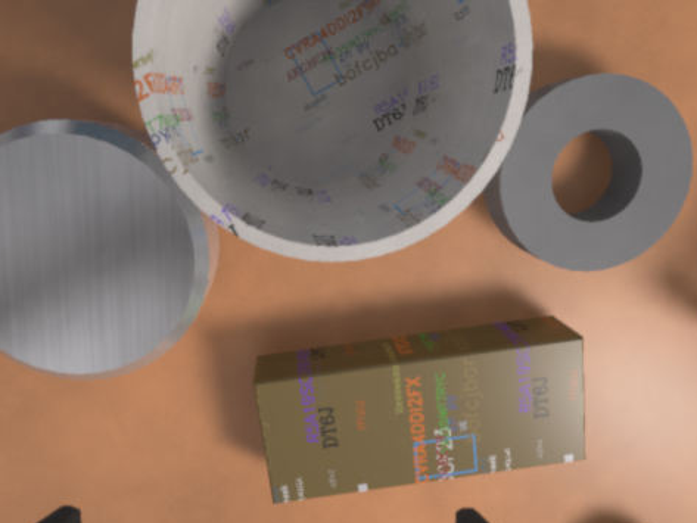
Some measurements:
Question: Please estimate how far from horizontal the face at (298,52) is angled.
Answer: about 0°

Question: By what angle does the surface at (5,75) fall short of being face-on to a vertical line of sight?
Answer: about 0°

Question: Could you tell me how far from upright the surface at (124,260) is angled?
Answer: about 90°

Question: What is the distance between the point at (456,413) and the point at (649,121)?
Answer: about 12.1 cm

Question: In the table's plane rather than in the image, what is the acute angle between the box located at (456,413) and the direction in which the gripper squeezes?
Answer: about 8°

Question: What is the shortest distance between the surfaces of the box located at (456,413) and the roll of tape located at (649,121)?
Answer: about 2.2 cm

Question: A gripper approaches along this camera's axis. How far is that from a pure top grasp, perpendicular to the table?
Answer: about 14°

